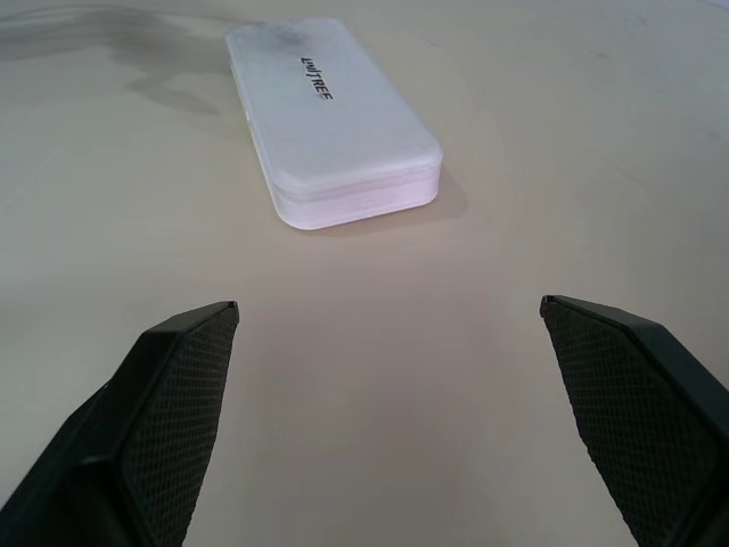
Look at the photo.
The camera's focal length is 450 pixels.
<question>Depth of the box from the viewer? Answer in centimeters. A rough figure will do. Don't guess: give "missing" if it isn't shown.</question>
<answer>about 21 centimetres</answer>
<question>Given 9 centimetres, is the point at (161, 366) nearer the camera than that? Reply YES or NO.</question>
<answer>YES</answer>
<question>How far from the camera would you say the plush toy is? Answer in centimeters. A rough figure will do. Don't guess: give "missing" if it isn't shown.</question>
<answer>missing</answer>
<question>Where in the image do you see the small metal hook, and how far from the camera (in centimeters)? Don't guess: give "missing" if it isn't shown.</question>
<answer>missing</answer>
<question>What's the camera depth reading for the point at (327, 96)? Answer in centimeters. A rough figure will do.</question>
<answer>about 22 centimetres</answer>
